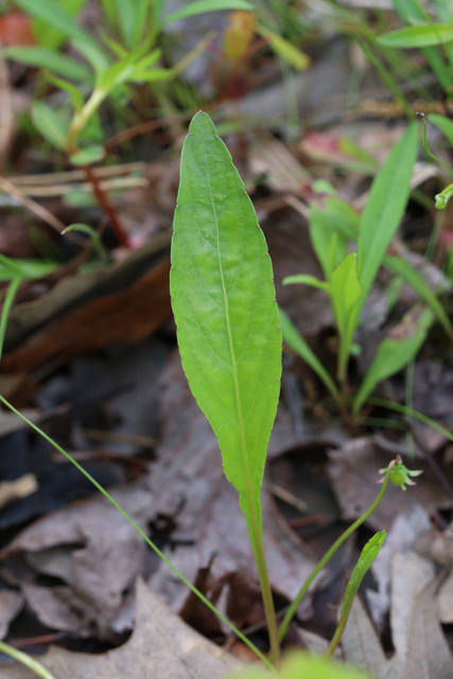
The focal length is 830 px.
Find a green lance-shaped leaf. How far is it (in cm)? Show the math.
Position in the image: (227, 309)
Opposite edges: (202, 115), (256, 547)
Apparent span = sqrt((256 - 202)^2 + (547 - 115)^2) = 435 px
True span: about 8.3 cm
Depth = focal length * true span / apparent span = 830 * 8.3 / 435 = 15.8 cm
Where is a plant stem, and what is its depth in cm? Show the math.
Position in the image: (329, 556)
Opposite edges: (278, 637), (390, 463)
Apparent span = sqrt((390 - 278)^2 + (637 - 463)^2) = 207 px
True span: about 4.4 cm
Depth = focal length * true span / apparent span = 830 * 4.4 / 207 = 17.6 cm
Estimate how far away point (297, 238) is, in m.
0.239
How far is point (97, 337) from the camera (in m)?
0.246
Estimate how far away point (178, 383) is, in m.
0.234
